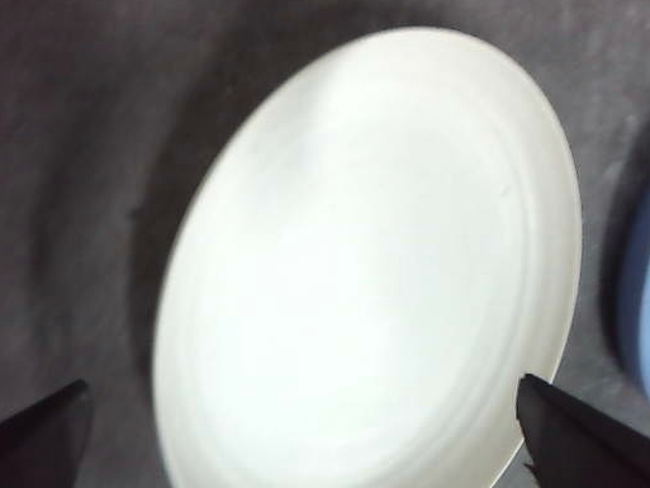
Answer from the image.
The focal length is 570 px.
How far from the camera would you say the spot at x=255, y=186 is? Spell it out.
nineteen centimetres
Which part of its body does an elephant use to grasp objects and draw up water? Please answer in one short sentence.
An elephant uses its trunk.
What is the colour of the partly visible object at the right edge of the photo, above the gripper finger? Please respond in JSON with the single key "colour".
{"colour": "blue"}
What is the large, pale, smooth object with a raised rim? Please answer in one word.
Plate
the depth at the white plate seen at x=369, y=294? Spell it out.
twenty-three centimetres
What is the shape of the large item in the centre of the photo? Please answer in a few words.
Oval in appearance
